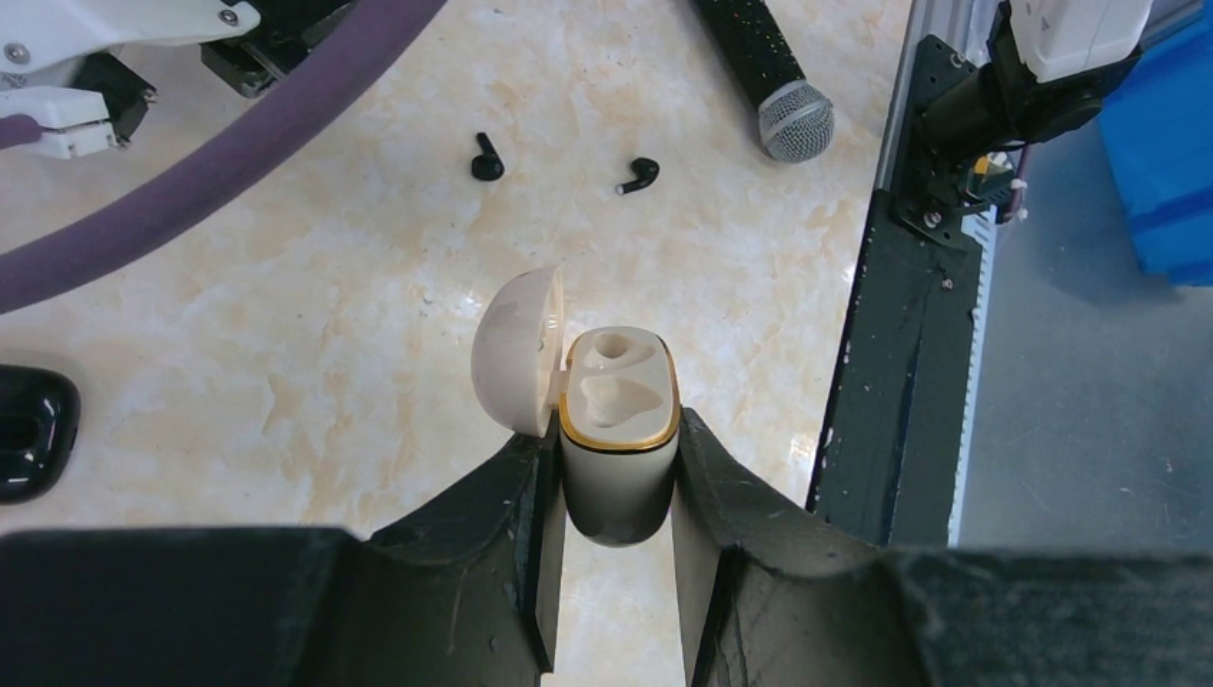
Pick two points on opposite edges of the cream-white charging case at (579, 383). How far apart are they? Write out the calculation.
Actual size ≈ 5.0 cm
Edges: (503, 286), (668, 497)
Size in pixels = sqrt((668 - 503)^2 + (497 - 286)^2) = 268 px
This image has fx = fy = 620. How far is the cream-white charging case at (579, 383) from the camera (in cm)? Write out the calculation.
Distance from the camera = focal length * actual size / size in pixels = 620 * 5.0 / 268 = 11.6 cm
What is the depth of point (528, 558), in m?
0.083
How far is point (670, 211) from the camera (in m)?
0.402
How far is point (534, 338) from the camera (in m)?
0.108
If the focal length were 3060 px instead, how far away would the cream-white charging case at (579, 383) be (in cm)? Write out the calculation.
Distance from the camera = focal length * actual size / size in pixels = 3060 * 5.0 / 268 = 57.1 cm
